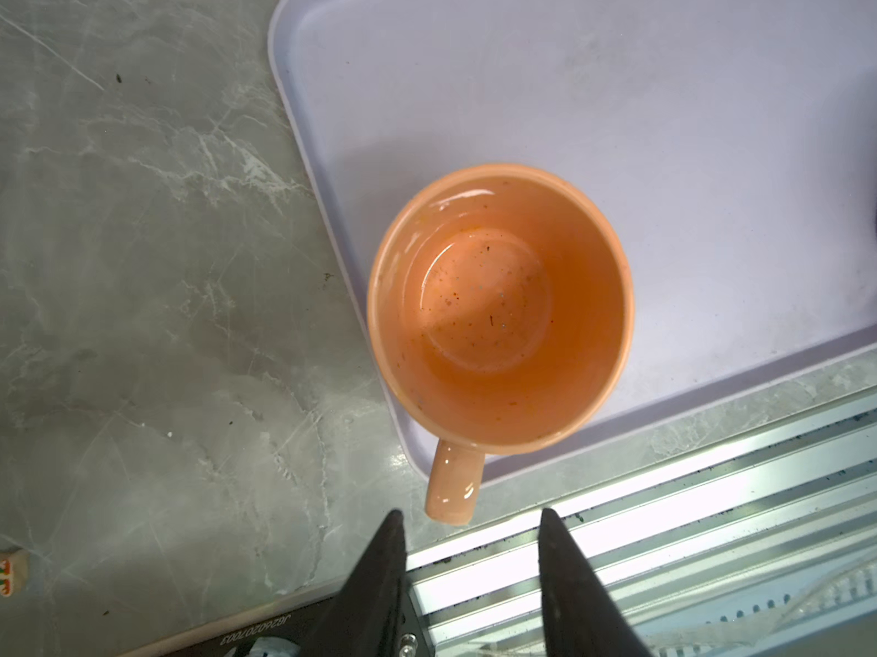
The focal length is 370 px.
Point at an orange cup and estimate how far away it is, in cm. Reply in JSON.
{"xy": [502, 287], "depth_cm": 20.2}
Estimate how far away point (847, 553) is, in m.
0.234
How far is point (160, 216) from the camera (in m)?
0.210
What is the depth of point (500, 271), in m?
0.202
